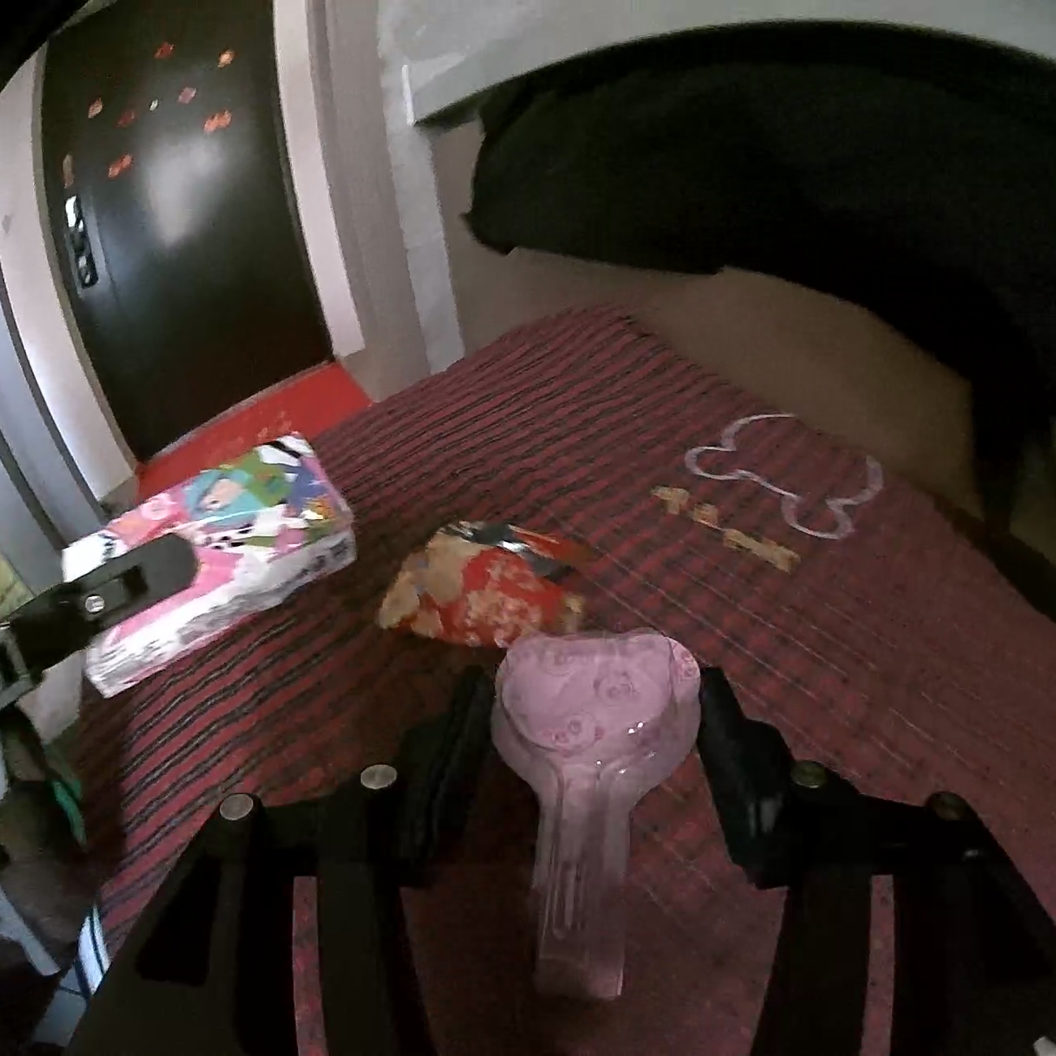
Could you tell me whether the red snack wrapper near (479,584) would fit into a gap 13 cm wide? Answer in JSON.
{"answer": true}
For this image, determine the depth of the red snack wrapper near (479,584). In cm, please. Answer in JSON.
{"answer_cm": 22.4}
